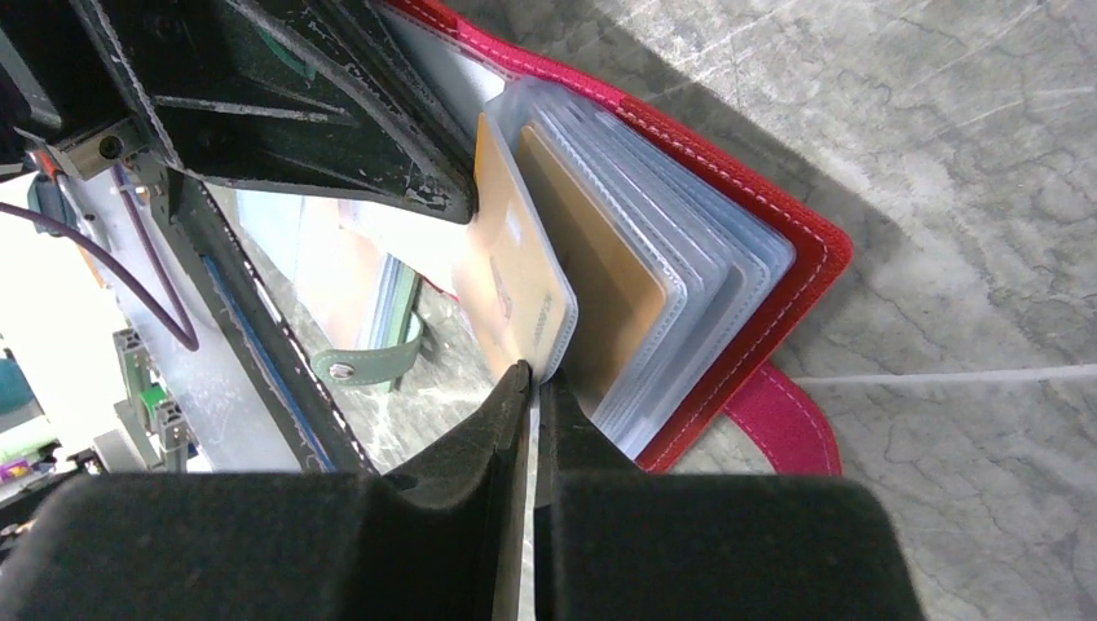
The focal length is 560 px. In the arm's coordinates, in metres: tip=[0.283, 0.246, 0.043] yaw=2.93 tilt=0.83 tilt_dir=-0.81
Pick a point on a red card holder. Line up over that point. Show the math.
Red card holder: pixel (744, 391)
Spot straight below the gripper: (610, 336)
Error right in the image ≈ 0.046 m
Error up in the image ≈ 0.002 m
Image right, in the arm's axes = (cos(yaw), sin(yaw)) = (cos(2.93), sin(2.93)) = (-0.978, 0.210)
Image up, in the arm's axes = (-sin(yaw), cos(yaw)) = (-0.210, -0.978)
Move = error right · image right + error up · image up = 0.046 · (-0.978, 0.210) + 0.002 · (-0.210, -0.978) = (-0.045, 0.008) m
Goal = tip + move = (0.283, 0.246) + (-0.045, 0.008) = (0.238, 0.254) m
Length of the move = √((-0.045)² + 0.008²) = 0.046 m
Lined up before moving (within 0.02 m)? 0.046 ≥ 0.02, so no
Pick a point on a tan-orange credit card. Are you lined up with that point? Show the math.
Tan-orange credit card: pixel (619, 291)
Spot straight below the gripper: (610, 336)
Error right in the image ≈ 0.028 m
Error up in the image ≈ 0.034 m
Image right, in the arm's axes = (cos(yaw), sin(yaw)) = (cos(2.93), sin(2.93)) = (-0.978, 0.210)
Image up, in the arm's axes = (-sin(yaw), cos(yaw)) = (-0.210, -0.978)
Move = error right · image right + error up · image up = 0.028 · (-0.978, 0.210) + 0.034 · (-0.210, -0.978) = (-0.035, -0.027) m
Goal = tip + move = (0.283, 0.246) + (-0.035, -0.027) = (0.248, 0.219) m
Length of the move = √((-0.035)² + (-0.027)²) = 0.044 m
Lined up (within 0.02 m)? 0.044 ≥ 0.02, so no
